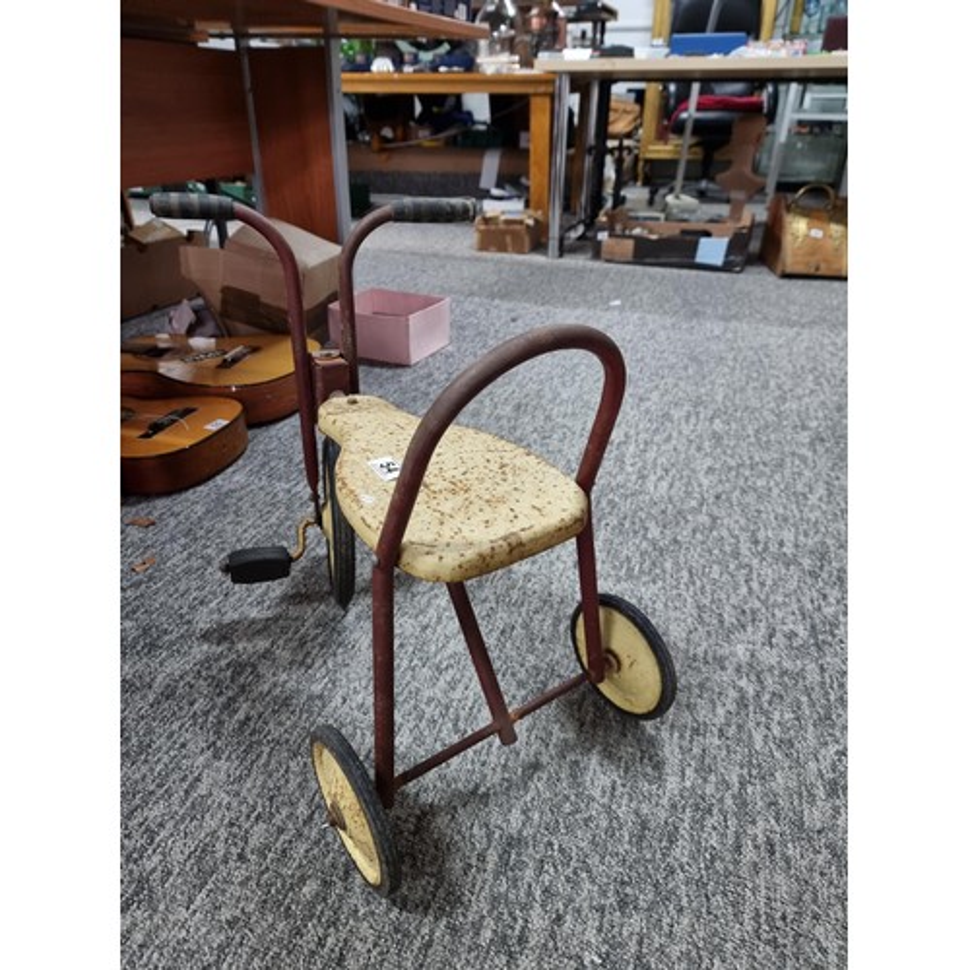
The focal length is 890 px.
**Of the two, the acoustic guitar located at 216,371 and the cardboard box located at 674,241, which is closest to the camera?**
the acoustic guitar

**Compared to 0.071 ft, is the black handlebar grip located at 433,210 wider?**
yes

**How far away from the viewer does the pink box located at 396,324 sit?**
approximately 7.2 ft

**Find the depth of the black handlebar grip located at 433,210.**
approximately 4.0 ft

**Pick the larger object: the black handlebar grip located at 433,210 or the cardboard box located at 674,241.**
the cardboard box

